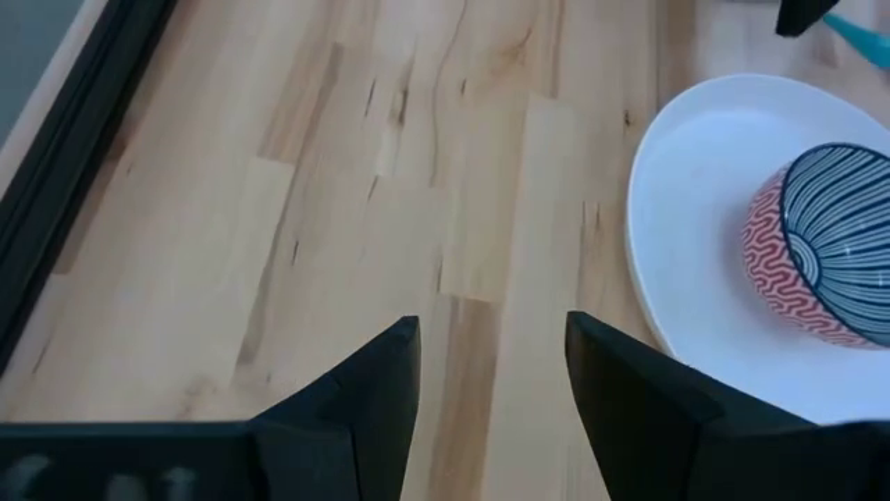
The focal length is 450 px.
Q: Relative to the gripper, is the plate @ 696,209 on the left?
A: No
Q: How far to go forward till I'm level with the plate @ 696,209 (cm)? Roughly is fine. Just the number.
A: 20
